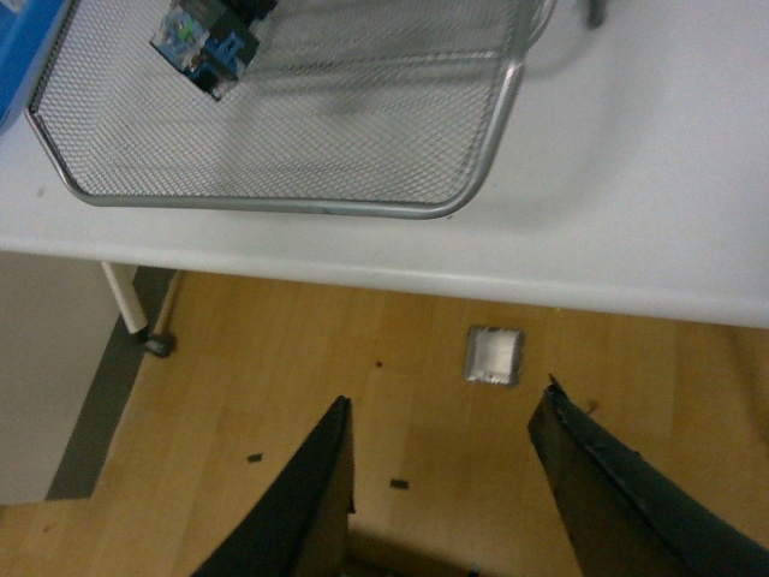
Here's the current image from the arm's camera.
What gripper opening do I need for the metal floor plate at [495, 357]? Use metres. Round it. 0.10 metres
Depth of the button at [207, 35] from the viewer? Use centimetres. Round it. 23 centimetres
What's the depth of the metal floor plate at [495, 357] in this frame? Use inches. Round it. 37 inches
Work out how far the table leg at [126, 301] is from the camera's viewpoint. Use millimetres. 1169 millimetres
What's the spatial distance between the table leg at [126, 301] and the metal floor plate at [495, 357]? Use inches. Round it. 35 inches
